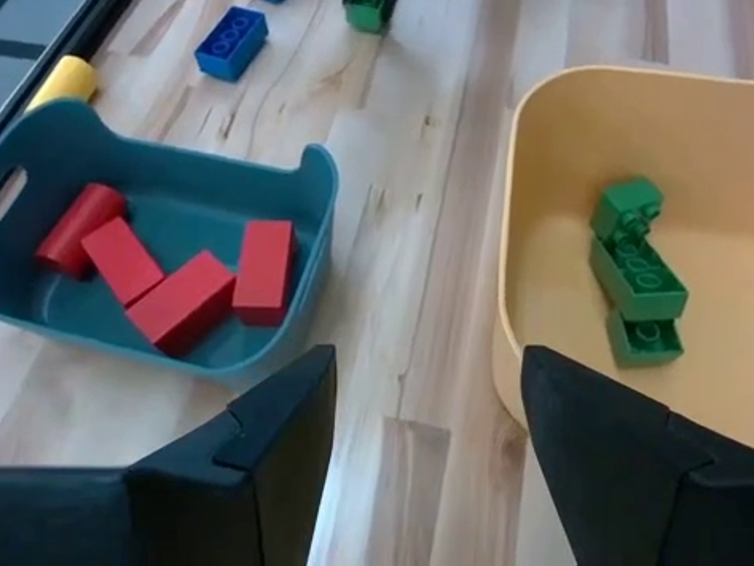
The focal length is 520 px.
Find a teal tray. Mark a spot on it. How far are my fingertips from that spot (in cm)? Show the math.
Where the fingertips would meet: at (432, 373), depth ~ 11.0 cm
Teal tray: at (196, 192), depth ~ 35.7 cm
Ahead = object depth - fingertip depth = 35.7 - 11.0 = 24.7 cm
Right of the fingertips ~ -14.0 cm
Down from the fingertips ~ -8.2 cm
Total distance = sqrt(ahead**2 + right**2 + down**2) = sqrt(24.7**2 + (-14.0)**2 + (-8.2)**2) = 29.6 cm
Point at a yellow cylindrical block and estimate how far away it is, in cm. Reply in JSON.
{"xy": [72, 80], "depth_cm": 40.0}
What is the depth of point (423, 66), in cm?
43.7
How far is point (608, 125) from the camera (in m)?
0.291
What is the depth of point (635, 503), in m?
0.067
